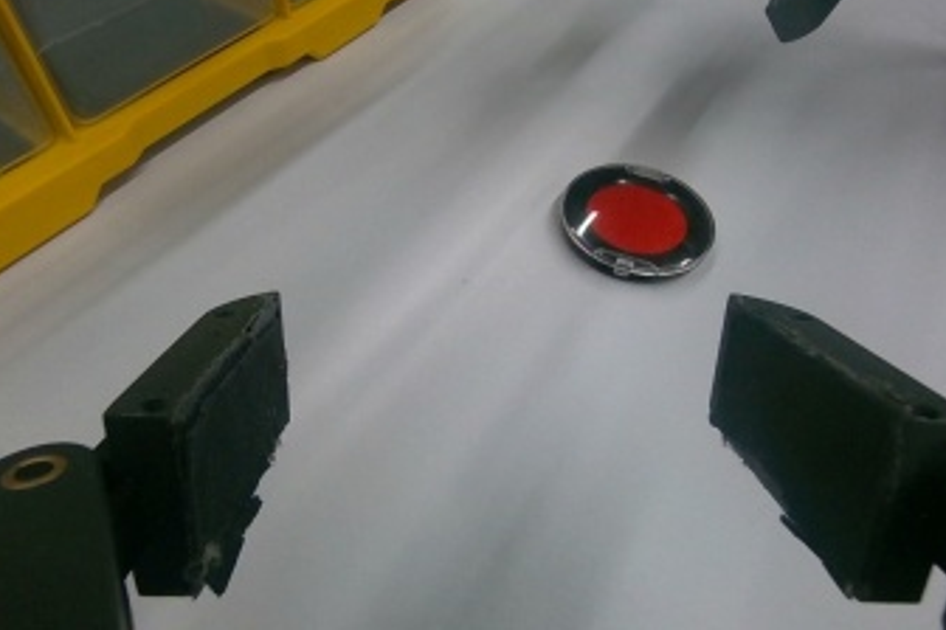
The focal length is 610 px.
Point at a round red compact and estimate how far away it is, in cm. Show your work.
Location: (634, 217)
Endpoints: (561, 220), (713, 220)
Apparent size = 713 - 561 = 152 px
Real size ≈ 6.3 cm
Distance = focal length * real size / apparent size = 610 * 6.3 / 152 = 25.3 cm
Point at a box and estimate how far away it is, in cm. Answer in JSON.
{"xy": [125, 18], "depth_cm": 24.0}
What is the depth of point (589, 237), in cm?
24.2
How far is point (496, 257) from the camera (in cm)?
24.5
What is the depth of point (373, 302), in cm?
22.9
